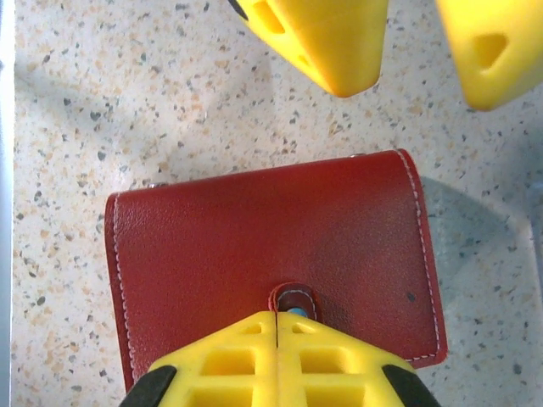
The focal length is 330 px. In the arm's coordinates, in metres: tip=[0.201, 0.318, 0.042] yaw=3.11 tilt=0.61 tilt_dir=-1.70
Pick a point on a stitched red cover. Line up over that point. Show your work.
Stitched red cover: pixel (200, 250)
Spot straight below the gripper: (271, 311)
Gap right in the image ~ -0.022 m
Gap up in the image ~ 0.022 m
Image right, in the arm's axes = (cos(yaw), sin(yaw)) = (cos(3.11), sin(3.11)) = (-1.000, 0.032)
Image up, in the arm's axes = (-sin(yaw), cos(yaw)) = (-0.032, -1.000)
Move = gap right * image right + gap up * image up = -0.022 * (-1.000, 0.032) + 0.022 * (-0.032, -1.000) = (0.021, -0.023) m
Target = tip + move = (0.201, 0.318) + (0.021, -0.023) = (0.222, 0.295) m
Length of the move = sqrt(0.021**2 + (-0.023)**2) = 0.031 m
Lined up before the move (within 0.02 m)? 0.031 >= 0.02, so no
